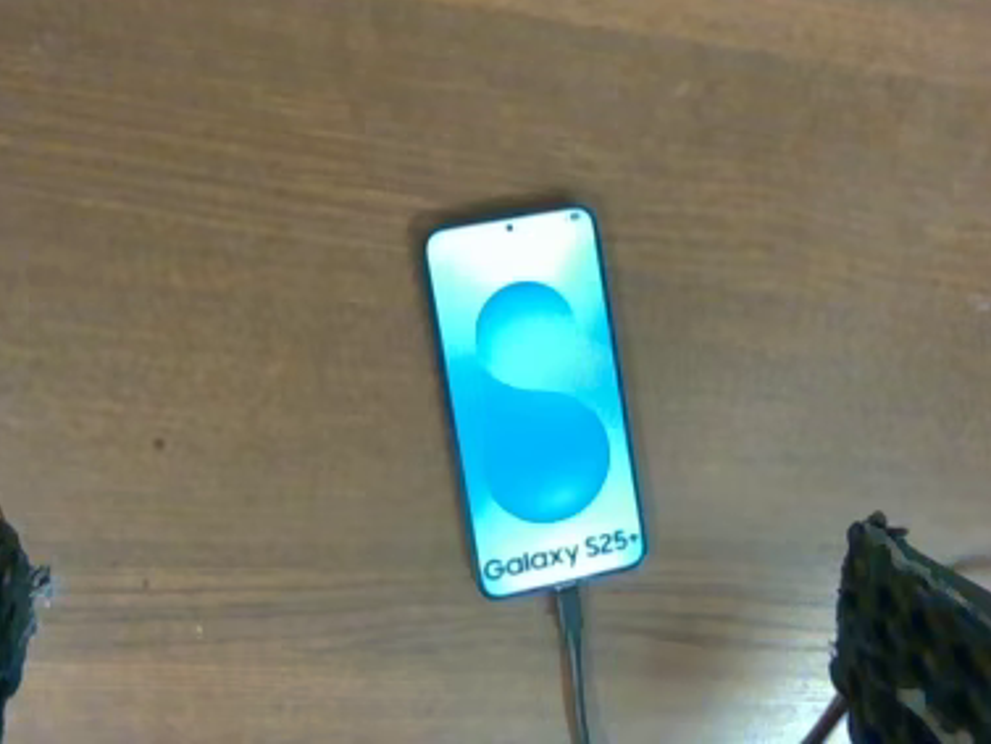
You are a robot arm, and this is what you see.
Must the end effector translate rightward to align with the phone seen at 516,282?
yes
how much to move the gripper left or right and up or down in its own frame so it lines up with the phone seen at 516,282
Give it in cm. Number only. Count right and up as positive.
[2.7, -8.9]
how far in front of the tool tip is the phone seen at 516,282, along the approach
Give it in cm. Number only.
24.9
